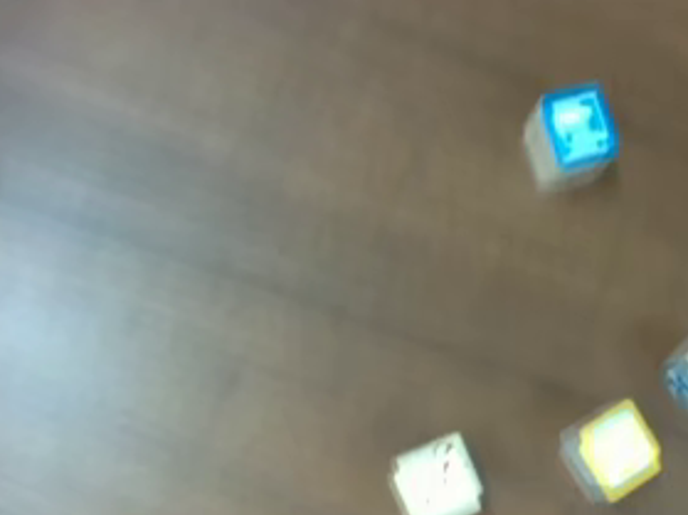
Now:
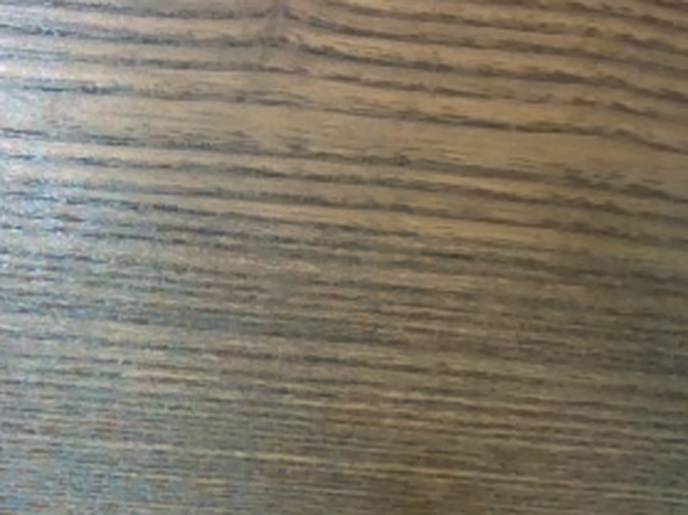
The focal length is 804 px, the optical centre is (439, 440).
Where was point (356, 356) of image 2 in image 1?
out of view
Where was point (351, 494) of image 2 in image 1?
out of view
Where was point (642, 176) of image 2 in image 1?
out of view
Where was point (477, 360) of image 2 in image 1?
out of view
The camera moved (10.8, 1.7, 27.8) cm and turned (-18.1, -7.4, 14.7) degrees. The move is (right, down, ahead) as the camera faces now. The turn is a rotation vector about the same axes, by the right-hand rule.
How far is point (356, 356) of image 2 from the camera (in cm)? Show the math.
Same point in image 1: out of view, so can't triangulate
Estimated depth ≈ 10.9 cm
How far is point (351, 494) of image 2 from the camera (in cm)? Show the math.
Same point in image 1: out of view, so can't triangulate
Estimated depth ≈ 11.3 cm
